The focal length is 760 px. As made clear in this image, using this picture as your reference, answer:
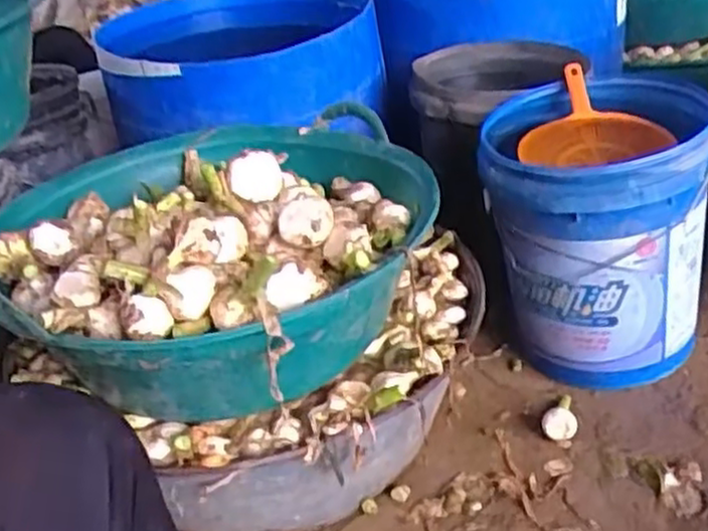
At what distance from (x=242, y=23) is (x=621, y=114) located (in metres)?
1.22

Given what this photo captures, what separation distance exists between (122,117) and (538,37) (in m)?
0.84

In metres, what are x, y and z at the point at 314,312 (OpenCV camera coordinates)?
(-0.039, 0.046, 0.745)

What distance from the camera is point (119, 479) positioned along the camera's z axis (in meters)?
0.48

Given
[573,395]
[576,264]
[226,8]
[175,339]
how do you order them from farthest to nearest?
[226,8] > [573,395] > [576,264] > [175,339]

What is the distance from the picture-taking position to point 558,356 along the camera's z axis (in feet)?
3.79

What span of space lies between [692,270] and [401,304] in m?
0.43

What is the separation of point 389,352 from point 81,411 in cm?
49.4

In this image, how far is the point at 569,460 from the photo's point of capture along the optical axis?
1.03 metres

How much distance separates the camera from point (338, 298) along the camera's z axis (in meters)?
0.75

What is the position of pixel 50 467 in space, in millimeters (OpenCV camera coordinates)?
(-183, 121, 460)

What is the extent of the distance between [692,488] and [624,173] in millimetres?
415

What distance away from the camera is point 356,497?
0.96 metres

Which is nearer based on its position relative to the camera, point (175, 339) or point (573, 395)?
point (175, 339)

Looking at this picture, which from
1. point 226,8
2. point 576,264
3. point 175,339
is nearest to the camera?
point 175,339

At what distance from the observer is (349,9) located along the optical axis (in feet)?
5.63

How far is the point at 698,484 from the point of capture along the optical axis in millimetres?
967

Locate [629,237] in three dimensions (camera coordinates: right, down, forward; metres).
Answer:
(0.359, -0.036, 0.980)

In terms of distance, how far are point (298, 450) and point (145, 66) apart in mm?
798

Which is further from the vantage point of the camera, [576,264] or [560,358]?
[560,358]

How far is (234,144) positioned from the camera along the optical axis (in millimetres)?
1173

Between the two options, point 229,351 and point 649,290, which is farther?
point 649,290

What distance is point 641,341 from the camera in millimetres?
1087
